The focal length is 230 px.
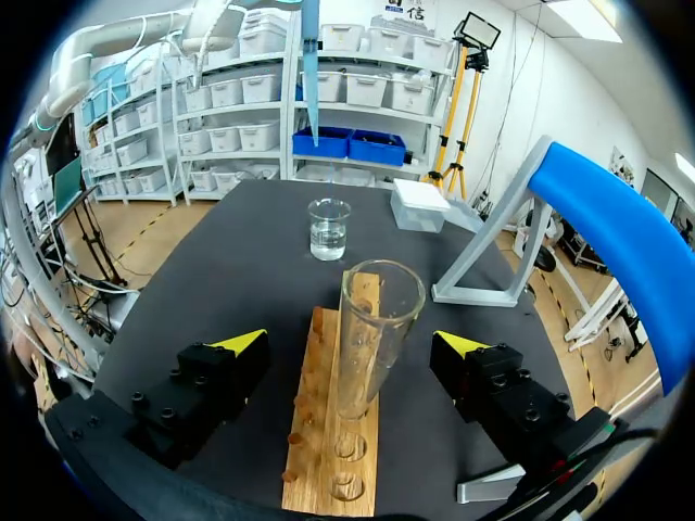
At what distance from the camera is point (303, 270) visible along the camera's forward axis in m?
0.349

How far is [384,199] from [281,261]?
33.4 centimetres

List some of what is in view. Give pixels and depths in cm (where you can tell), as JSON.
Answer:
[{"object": "test tube", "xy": [376, 309]}, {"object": "wooden rack", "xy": [314, 423], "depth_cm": 16.6}]

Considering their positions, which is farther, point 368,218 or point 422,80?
point 422,80

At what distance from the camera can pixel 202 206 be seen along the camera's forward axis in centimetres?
193.8

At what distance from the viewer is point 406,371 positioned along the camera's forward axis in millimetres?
234

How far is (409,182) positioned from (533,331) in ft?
1.357

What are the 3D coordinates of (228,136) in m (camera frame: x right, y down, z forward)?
(-1.035, -0.979, 1.536)

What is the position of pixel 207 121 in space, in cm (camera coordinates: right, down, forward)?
(-158.1, -144.8, 183.3)

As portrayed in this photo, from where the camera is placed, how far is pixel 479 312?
310mm

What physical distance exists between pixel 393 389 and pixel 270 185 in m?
0.582

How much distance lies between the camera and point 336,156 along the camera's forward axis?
158.3 centimetres

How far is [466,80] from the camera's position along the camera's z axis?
149.3cm

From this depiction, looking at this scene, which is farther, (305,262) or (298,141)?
(298,141)

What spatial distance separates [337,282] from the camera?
33.7 centimetres

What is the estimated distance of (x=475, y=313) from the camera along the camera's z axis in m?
0.308

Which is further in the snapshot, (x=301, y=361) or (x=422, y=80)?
(x=422, y=80)

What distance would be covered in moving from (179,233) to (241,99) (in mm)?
1273
